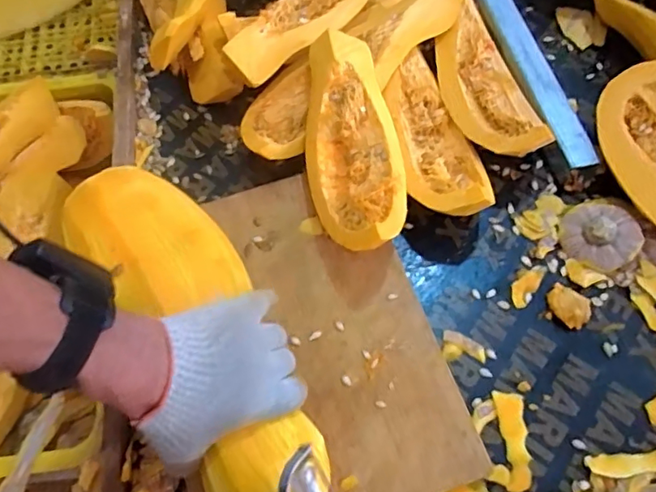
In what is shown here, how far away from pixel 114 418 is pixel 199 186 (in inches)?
11.51

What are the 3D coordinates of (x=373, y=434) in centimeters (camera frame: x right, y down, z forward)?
(4.4, 18.2, 52.6)

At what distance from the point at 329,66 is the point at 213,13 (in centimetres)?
19.6

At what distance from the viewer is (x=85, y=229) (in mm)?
460

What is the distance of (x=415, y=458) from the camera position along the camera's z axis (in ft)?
1.694

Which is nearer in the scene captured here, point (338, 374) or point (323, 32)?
point (338, 374)

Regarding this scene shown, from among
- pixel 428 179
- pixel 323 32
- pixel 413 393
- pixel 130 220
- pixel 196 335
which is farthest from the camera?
pixel 323 32

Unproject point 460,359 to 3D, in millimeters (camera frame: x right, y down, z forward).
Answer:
(141, 120, 579)

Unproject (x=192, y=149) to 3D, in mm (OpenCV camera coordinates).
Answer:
(-178, -127, 697)

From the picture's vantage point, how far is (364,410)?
536 millimetres

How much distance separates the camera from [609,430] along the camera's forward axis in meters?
0.549

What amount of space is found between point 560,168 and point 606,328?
203 millimetres

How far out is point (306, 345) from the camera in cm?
56.5

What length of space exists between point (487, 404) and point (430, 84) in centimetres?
39.6

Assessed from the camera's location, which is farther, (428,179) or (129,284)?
(428,179)

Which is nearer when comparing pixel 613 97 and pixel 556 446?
pixel 556 446

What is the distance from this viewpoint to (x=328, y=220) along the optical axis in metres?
0.582

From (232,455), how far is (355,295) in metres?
0.225

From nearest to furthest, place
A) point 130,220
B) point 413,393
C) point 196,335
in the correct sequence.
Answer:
point 196,335 < point 130,220 < point 413,393

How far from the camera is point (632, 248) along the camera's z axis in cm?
60.9

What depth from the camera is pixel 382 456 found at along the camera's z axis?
51.8cm

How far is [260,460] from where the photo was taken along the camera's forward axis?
41.5 centimetres

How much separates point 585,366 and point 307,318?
0.296 meters
